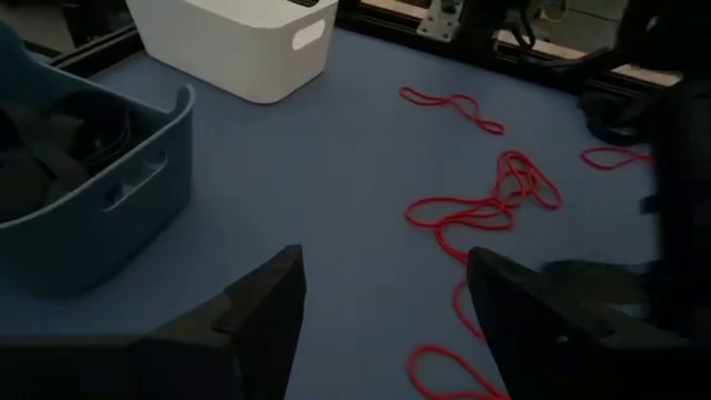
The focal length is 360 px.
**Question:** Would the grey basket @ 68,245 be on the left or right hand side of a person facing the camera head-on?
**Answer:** right

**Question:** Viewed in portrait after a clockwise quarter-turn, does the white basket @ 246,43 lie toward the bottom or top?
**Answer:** top

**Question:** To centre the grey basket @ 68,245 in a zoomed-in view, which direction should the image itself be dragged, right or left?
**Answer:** right

